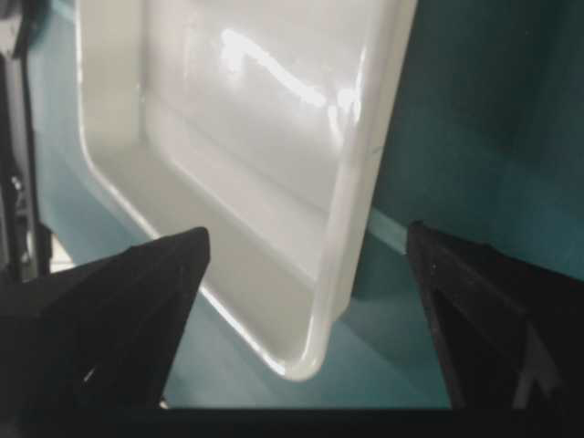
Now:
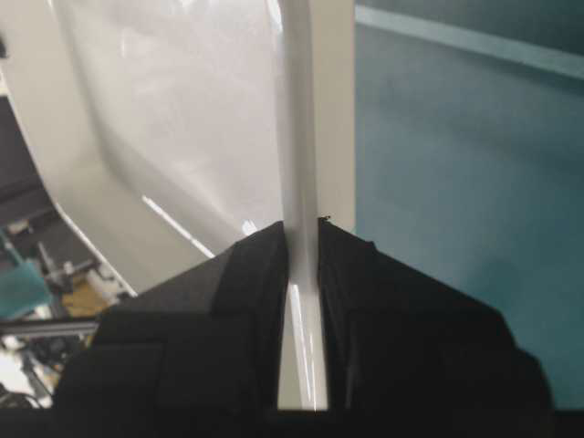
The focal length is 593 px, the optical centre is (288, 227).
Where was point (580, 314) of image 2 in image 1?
out of view
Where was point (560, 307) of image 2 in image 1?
out of view
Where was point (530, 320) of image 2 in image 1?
out of view
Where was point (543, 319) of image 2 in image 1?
out of view
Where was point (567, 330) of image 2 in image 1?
out of view
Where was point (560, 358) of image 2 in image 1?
out of view
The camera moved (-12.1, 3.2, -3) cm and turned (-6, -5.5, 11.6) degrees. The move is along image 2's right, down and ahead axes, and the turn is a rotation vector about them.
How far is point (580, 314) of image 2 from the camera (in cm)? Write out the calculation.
In image 1: out of view, so can't triangulate
Depth ≈ 38.5 cm
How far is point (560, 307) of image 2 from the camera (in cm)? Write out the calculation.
In image 1: out of view, so can't triangulate
Depth ≈ 39.6 cm
